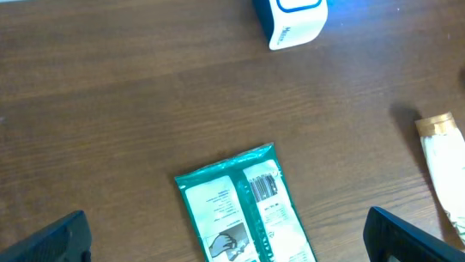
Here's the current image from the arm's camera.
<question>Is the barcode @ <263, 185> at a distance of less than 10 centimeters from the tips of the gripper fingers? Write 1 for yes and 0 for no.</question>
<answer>0</answer>
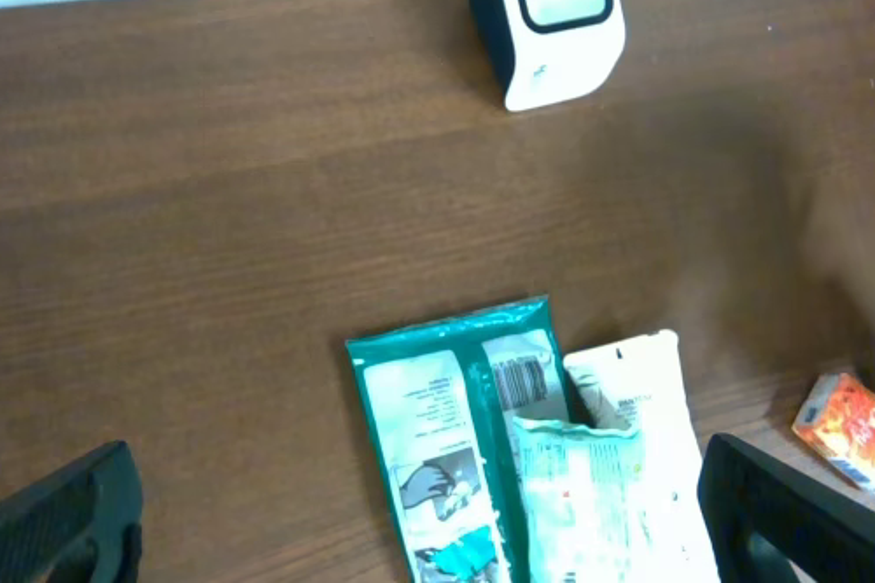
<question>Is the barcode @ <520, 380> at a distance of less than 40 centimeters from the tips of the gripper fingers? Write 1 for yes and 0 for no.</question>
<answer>1</answer>
